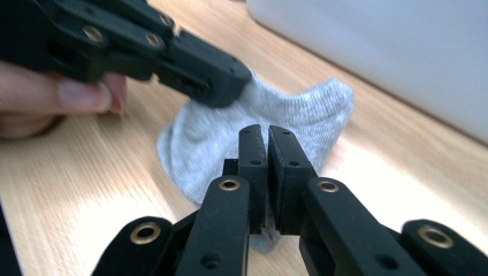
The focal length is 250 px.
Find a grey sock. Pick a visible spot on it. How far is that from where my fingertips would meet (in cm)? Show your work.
Where the fingertips would meet: at (263, 152), depth: about 11.2 cm
Grey sock: at (197, 142), depth: about 11.8 cm
Forward = object depth - fingertip depth = 11.8 - 11.2 = 0.6 cm
Right of the fingertips: about -3.0 cm
Down from the fingertips: about -0.5 cm
Distance = sqrt(forward^2 + right^2 + down^2) = sqrt(0.6^2 + (-3.0)^2 + (-0.5)^2) = 3.1 cm
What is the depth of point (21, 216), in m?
0.13
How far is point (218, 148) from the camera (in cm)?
11.4
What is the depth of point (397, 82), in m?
0.15
